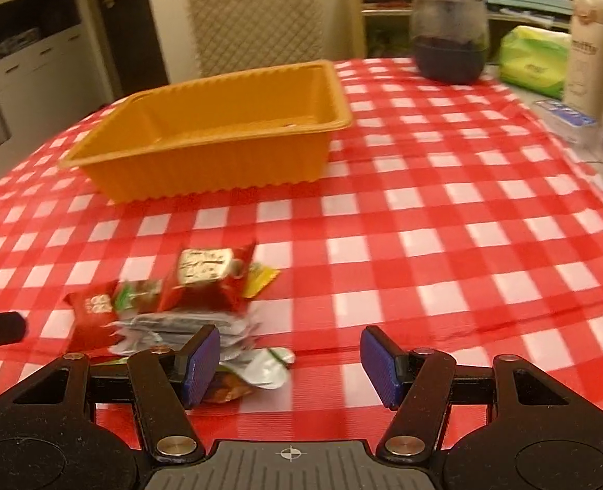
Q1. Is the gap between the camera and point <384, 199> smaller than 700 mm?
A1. yes

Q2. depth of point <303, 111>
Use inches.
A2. 18.2 in from the camera.

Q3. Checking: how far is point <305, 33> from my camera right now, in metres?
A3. Estimated at 1.110 m.

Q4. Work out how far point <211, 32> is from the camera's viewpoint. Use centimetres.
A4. 109.1 cm.

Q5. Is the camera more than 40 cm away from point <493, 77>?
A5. yes

